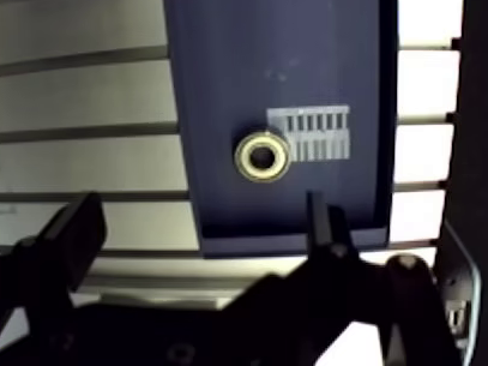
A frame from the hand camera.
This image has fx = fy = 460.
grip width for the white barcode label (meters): 0.040
